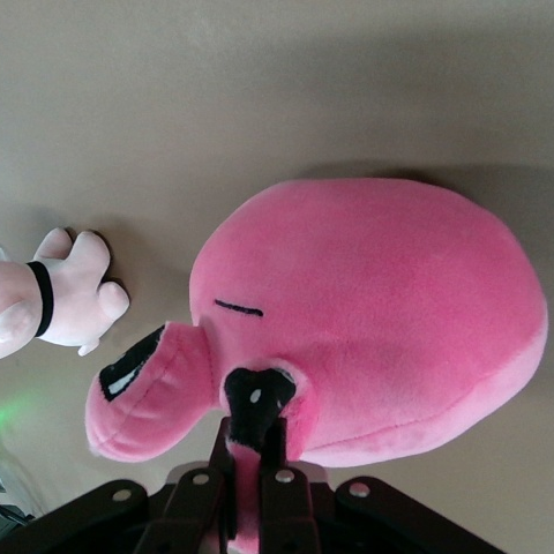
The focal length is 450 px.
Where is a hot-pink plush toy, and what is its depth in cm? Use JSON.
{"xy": [371, 308], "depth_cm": 18.8}
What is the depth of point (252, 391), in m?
0.150
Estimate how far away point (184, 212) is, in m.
0.386
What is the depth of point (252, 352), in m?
0.186
